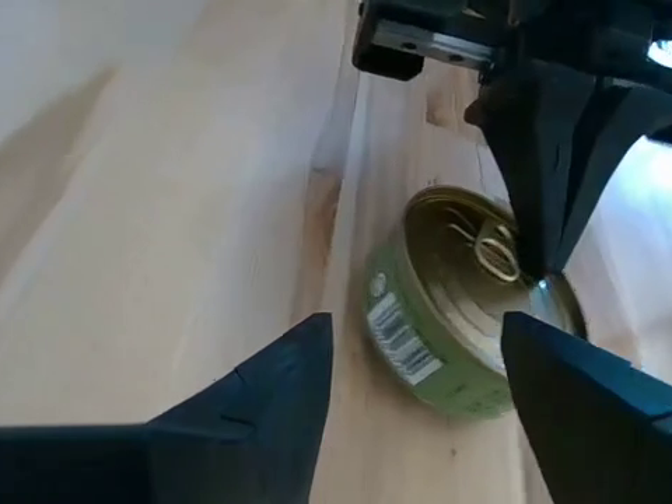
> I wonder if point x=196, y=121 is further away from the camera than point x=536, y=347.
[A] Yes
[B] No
A
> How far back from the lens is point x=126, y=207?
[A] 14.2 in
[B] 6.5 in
B
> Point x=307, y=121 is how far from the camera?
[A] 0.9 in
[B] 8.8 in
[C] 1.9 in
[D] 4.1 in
B
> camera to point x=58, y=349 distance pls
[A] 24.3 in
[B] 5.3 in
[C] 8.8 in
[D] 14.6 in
B
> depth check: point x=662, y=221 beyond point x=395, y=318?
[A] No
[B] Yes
B
